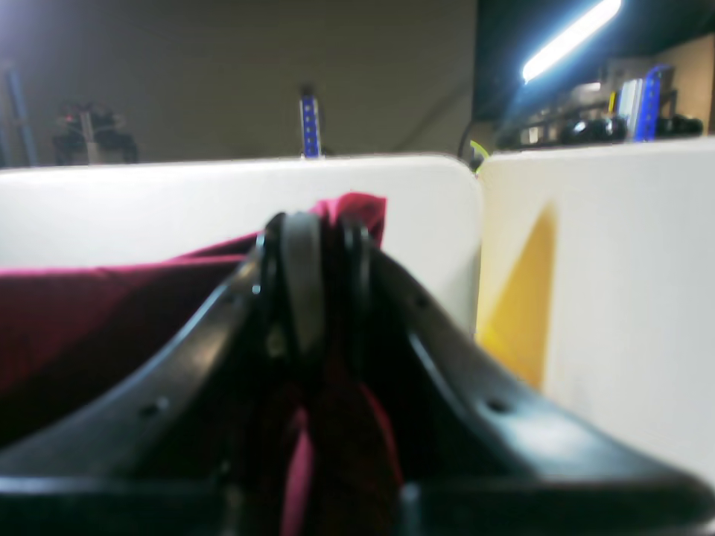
point (625, 276) observed depth:
45 centimetres
depth at point (147, 83):
215 centimetres
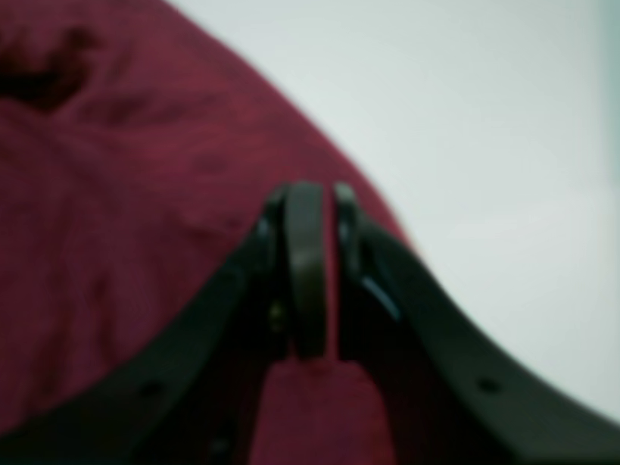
point (248, 252) observed depth:
9 centimetres
depth at point (423, 310):
7 centimetres
